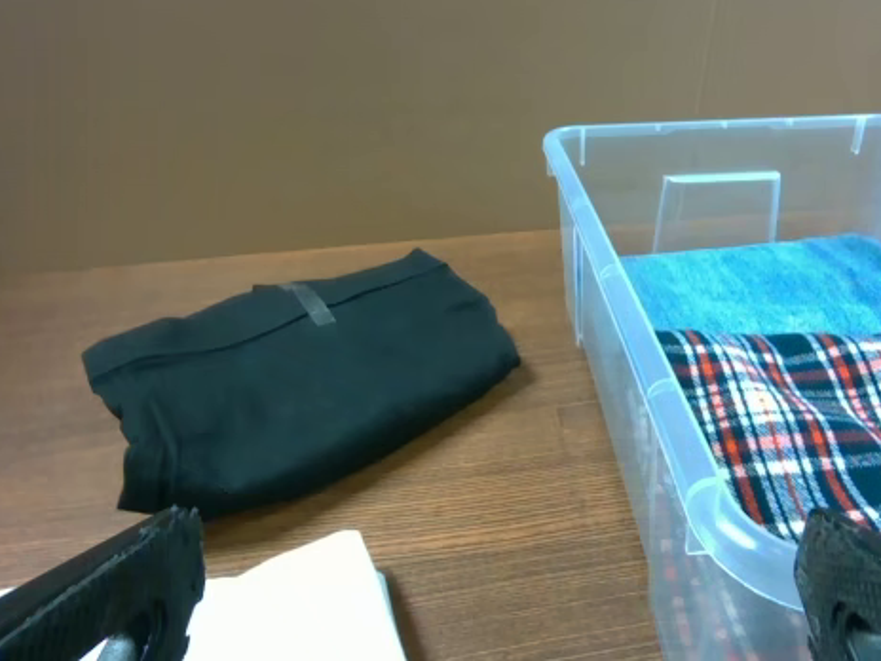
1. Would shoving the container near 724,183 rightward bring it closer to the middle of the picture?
no
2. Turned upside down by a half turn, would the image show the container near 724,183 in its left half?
yes
